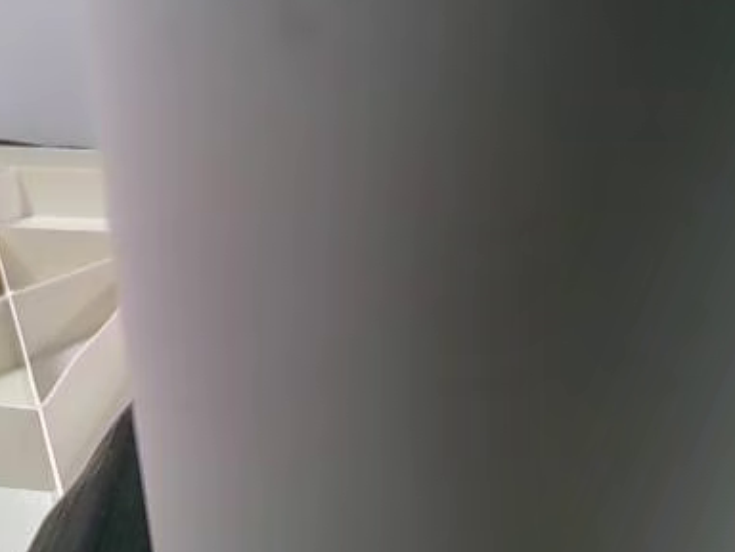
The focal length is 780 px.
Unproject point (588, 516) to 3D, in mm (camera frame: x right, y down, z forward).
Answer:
(15, 16, 53)

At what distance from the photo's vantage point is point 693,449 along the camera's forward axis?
0.051 m

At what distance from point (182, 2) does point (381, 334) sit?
2.3 centimetres

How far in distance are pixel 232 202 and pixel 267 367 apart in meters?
0.011

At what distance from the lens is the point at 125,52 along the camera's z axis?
4.6 cm

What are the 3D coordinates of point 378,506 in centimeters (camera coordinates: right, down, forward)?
(0.1, 1.6, 5.3)

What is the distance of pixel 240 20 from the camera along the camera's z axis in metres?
0.043

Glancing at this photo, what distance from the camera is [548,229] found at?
4.5cm

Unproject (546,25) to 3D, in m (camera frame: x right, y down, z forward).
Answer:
(0.009, -0.013, 0.041)

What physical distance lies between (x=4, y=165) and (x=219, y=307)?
0.501 m

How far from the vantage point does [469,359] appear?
0.158 ft

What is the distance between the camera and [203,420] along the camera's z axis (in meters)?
0.054

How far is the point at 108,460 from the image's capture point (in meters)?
0.068

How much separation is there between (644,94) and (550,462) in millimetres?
23

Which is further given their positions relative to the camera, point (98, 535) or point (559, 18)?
point (98, 535)

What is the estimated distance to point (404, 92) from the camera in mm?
43

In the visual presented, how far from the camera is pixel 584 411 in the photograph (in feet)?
0.162

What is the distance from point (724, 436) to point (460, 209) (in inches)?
0.93
